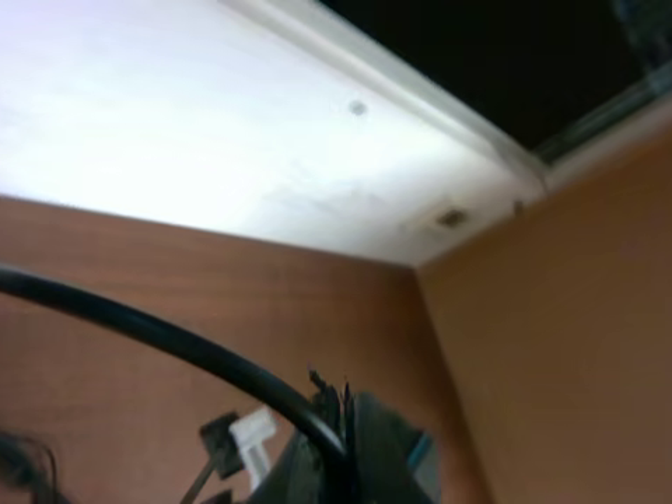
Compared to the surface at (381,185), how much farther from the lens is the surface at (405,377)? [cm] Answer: Close to 17.8 cm.
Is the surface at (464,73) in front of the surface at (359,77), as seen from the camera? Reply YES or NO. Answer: NO
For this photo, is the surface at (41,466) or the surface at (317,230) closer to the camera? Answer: Should be the surface at (41,466).
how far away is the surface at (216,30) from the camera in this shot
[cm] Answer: Roughly 42.7 cm.
